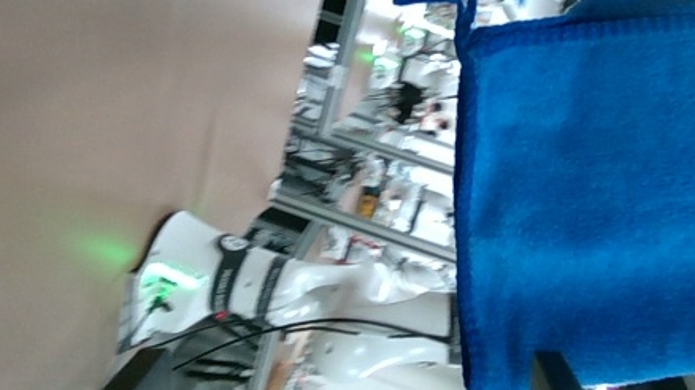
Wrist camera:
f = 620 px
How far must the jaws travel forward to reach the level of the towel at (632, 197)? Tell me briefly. The axial distance from the jaws to the towel at (632, 197) is 0.5 in.
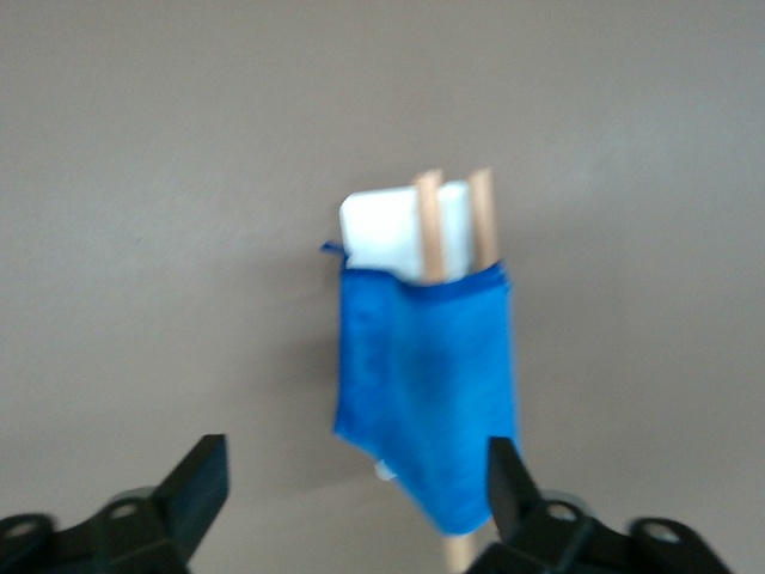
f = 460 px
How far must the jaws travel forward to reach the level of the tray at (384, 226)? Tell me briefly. The axial distance from the jaws to the tray at (384, 226) is 8.8 in.
